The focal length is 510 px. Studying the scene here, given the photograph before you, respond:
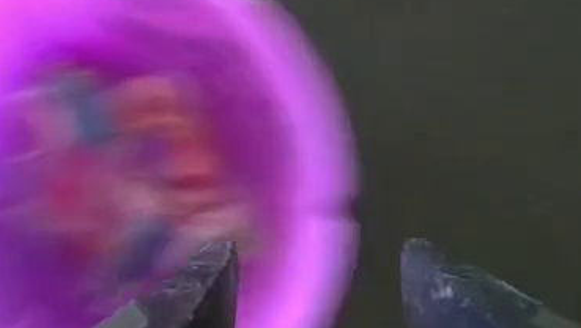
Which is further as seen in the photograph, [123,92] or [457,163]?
[457,163]

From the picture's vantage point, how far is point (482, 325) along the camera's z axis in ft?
0.239

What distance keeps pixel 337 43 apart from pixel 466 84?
0.078 m

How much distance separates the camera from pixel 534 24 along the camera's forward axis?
0.299m

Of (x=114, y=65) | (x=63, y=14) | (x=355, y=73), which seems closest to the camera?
(x=63, y=14)

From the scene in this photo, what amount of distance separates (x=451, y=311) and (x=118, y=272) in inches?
8.45

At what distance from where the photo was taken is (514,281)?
11.85 inches

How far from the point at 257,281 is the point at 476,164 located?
0.494 feet

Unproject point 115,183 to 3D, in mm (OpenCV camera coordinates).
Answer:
(-89, 10, 258)

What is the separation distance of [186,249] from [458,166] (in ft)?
0.527

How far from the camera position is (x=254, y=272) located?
236 millimetres

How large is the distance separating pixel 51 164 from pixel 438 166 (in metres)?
0.210

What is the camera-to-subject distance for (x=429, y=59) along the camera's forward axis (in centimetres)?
29.4

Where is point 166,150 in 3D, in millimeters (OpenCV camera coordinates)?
(-63, -7, 259)

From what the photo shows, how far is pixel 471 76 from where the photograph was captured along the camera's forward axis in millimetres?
296

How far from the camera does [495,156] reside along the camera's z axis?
0.298 metres

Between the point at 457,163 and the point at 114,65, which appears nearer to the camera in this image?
the point at 114,65

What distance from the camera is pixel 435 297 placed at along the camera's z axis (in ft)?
0.289

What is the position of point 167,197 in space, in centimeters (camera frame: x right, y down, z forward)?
(-6.3, 1.7, 26.0)

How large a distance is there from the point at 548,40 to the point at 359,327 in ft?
0.654

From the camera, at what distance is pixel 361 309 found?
0.294 m

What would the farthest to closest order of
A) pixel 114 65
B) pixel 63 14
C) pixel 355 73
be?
pixel 355 73, pixel 114 65, pixel 63 14
